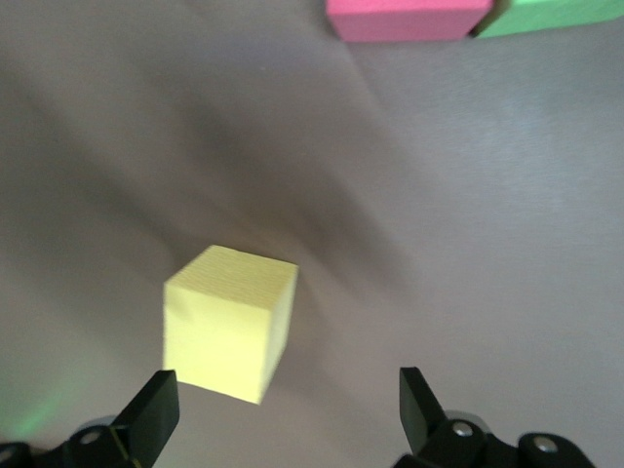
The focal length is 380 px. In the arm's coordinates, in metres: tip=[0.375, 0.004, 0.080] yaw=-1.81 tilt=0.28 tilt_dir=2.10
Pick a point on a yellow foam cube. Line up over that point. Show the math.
Yellow foam cube: at (228, 301)
Going straight down, the gripper lands at: (323, 288)
Error right in the picture ≈ -0.040 m
Error up in the picture ≈ 0.015 m (as if seen from straight overhead; perspective puts the point's pixel below the landing spot)
Picture right, in the arm's axes = (cos(yaw), sin(yaw)) = (cos(-1.81), sin(-1.81)) = (-0.237, -0.972)
Picture up, in the arm's axes = (-sin(yaw), cos(yaw)) = (0.972, -0.237)
Move = error right × picture right + error up × picture up = -0.040 × (-0.237, -0.972) + 0.015 × (0.972, -0.237) = (0.024, 0.035) m
Target = tip + move = (0.375, 0.004) + (0.024, 0.035) = (0.399, 0.039) m
Distance to move = √(0.024² + 0.035²) = 0.042 m
Already lined up (within 0.02 m)? 0.042 ≥ 0.02, so no
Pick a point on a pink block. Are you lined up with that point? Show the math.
Pink block: at (358, 19)
Going straight down, the gripper lands at: (323, 288)
Error right in the picture ≈ 0.023 m
Error up in the picture ≈ 0.143 m
Picture right, in the arm's axes = (cos(yaw), sin(yaw)) = (cos(-1.81), sin(-1.81)) = (-0.237, -0.972)
Picture up, in the arm's axes = (-sin(yaw), cos(yaw)) = (0.972, -0.237)
Move = error right × picture right + error up × picture up = 0.023 × (-0.237, -0.972) + 0.143 × (0.972, -0.237) = (0.134, -0.056) m
Target = tip + move = (0.375, 0.004) + (0.134, -0.056) = (0.509, -0.052) m
Distance to move = √(0.134² + (-0.056)²) = 0.145 m
Lined up (within 0.02 m)? 0.145 ≥ 0.02, so no
